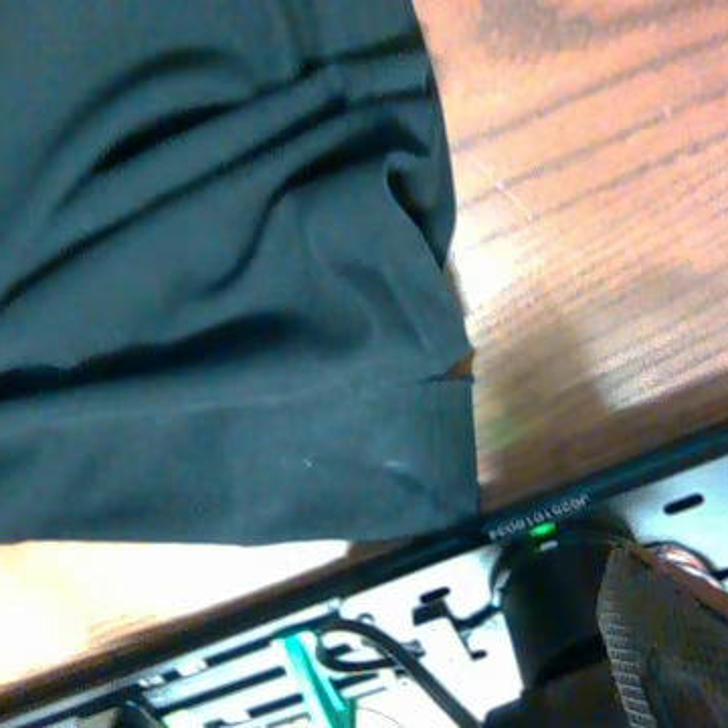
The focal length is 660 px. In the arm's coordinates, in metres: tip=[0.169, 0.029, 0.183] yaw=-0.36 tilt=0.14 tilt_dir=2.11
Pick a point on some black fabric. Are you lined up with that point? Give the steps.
Black fabric: pixel (49, 306)
Where the gripper would land: (329, 306)
Error right in the picture ≈ -0.117 m
Error up in the picture ≈ -0.005 m
Picture right, in the arm's axes = (cos(yaw), sin(yaw)) = (cos(-0.36), sin(-0.36)) = (0.936, -0.352)
Picture up, in the arm's axes = (-sin(yaw), cos(yaw)) = (0.352, 0.936)
Move = error right · picture right + error up · picture up = -0.117 · (0.936, -0.352) + (-0.005) · (0.352, 0.936) = (-0.111, 0.037) m
New position = tip + move = (0.169, 0.029) + (-0.111, 0.037) = (0.058, 0.066) m
Distance to move = √((-0.111)² + 0.037²) = 0.117 m
Lined up (within 0.02 m)? 0.117 ≥ 0.02, so no
